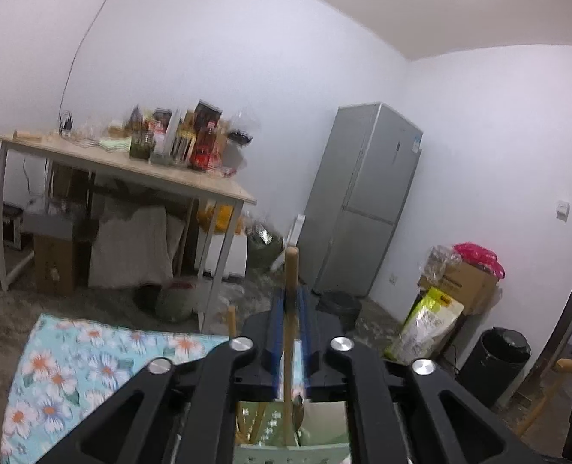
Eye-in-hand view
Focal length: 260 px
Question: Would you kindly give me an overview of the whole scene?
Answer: This is an indoor room with plain pale walls, where a cluttered table stands at the left and a tall appliance stands near the corner. Bins, bags and a cardboard box sit towards the right. In the foreground, dark gripper fingers are around an upright wooden stick above a pale green container.

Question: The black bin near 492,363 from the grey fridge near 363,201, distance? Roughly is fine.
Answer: 1.5 m

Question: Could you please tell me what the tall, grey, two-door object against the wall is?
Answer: A fridge.

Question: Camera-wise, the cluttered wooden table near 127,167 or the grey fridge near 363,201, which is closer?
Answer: the cluttered wooden table

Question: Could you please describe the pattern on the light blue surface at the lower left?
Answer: It has a floral pattern with pale white and pinkish flowers on a light blue background.

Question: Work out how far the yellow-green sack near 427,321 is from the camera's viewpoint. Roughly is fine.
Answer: 1.3 m

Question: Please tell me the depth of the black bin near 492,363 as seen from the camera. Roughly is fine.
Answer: 0.9 m

